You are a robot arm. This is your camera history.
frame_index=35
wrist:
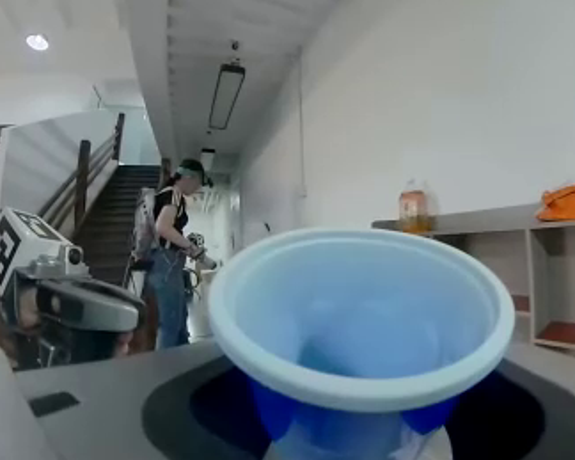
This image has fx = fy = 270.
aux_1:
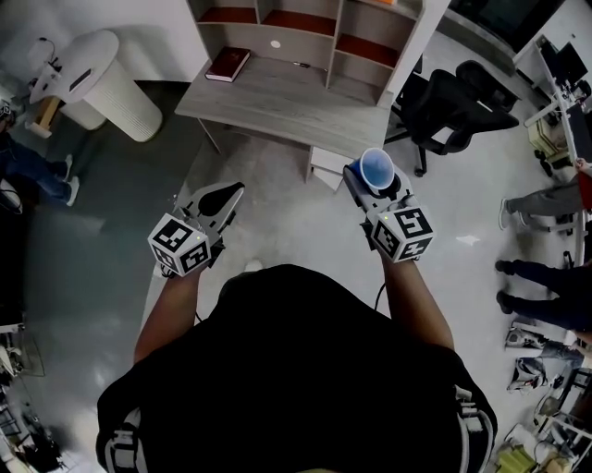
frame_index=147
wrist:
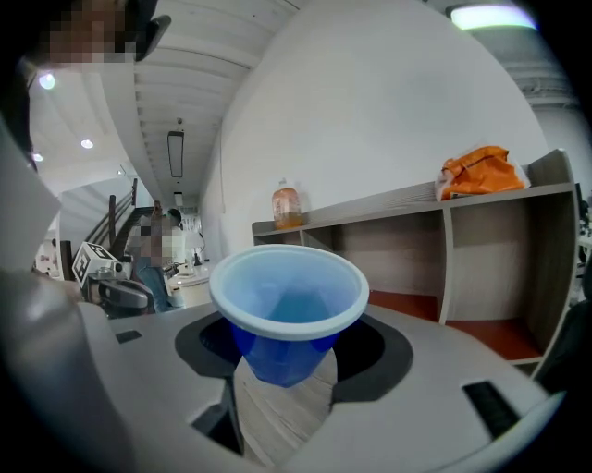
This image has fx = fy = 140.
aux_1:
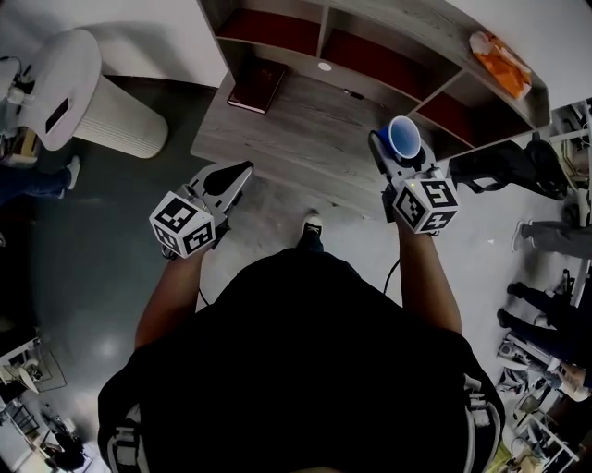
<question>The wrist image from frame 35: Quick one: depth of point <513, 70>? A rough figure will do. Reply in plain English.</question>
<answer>Depth: 498 mm.</answer>
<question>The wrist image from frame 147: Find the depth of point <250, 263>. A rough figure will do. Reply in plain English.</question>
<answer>91 mm.</answer>
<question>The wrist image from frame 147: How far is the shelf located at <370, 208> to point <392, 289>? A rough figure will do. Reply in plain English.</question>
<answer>228 mm</answer>
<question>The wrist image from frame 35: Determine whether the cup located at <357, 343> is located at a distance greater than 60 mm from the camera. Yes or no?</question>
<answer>yes</answer>
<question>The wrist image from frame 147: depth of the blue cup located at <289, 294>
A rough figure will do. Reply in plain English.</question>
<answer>Around 104 mm.</answer>
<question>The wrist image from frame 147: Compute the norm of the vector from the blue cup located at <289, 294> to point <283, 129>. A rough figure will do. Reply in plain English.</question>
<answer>~723 mm</answer>
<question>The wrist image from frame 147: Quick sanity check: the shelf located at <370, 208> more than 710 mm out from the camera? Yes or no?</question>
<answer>no</answer>
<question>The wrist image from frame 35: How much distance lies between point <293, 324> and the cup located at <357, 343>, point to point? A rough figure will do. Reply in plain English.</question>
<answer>~27 mm</answer>
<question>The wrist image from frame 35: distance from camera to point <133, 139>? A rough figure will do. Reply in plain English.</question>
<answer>Close to 6063 mm.</answer>
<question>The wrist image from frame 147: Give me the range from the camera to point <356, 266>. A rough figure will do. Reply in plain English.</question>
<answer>Somewhere near 396 mm.</answer>
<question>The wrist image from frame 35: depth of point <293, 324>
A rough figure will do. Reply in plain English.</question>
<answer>93 mm or so.</answer>
